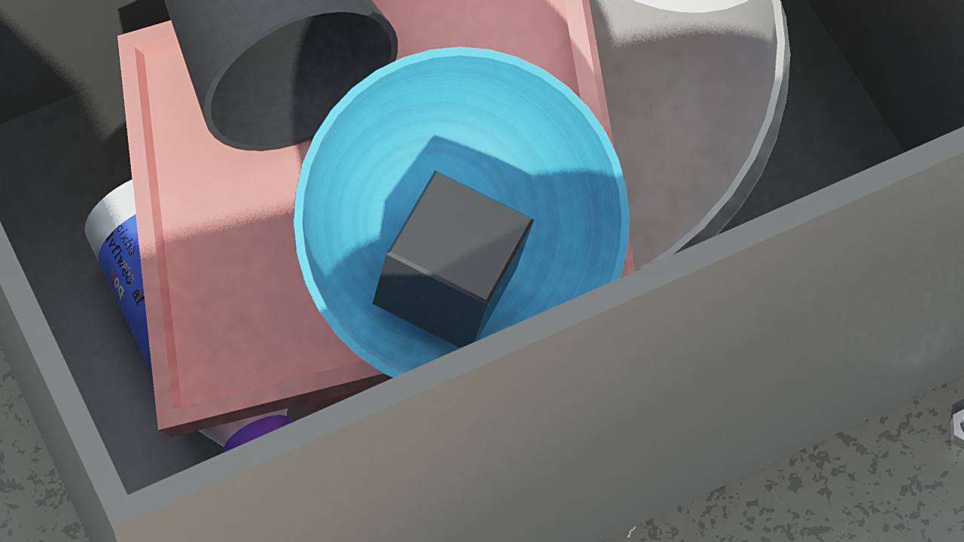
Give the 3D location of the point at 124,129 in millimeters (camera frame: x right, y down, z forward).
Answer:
(-157, -63, 1231)

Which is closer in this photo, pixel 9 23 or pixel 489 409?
pixel 489 409

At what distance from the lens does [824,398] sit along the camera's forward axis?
3.688 feet

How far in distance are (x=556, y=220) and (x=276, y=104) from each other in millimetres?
135

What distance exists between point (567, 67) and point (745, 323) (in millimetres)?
145

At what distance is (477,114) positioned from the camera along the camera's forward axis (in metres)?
1.065

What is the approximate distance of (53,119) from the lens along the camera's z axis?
4.047 ft

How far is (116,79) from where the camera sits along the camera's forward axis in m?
1.243

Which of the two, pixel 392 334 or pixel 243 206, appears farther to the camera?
pixel 243 206

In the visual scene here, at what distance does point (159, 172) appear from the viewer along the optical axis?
115.0cm

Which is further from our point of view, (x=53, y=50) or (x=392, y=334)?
(x=53, y=50)

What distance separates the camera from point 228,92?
1.122 metres

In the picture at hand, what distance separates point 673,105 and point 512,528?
0.656 ft

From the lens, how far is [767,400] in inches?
43.12

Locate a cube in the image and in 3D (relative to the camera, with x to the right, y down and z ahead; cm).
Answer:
[452, 260], at (-1.1, -0.4, 101.5)

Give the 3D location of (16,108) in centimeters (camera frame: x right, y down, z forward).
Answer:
(-20.5, -7.2, 122.7)

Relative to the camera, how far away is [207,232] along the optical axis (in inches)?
44.64

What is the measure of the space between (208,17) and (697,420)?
0.800 ft
